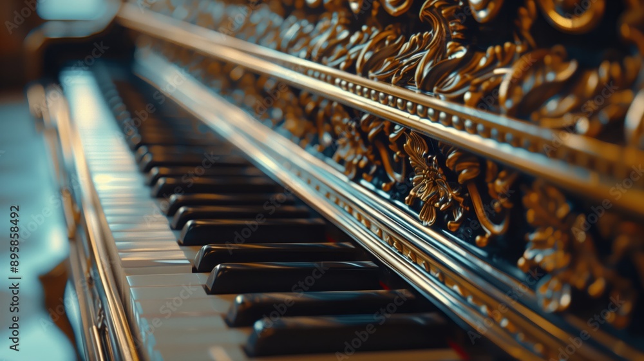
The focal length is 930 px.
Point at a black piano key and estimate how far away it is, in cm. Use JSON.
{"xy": [348, 334], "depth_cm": 40.3}
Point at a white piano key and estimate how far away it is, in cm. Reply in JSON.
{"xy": [185, 306], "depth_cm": 42.9}
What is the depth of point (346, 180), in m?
0.51
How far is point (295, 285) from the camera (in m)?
0.45
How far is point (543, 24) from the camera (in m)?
0.36
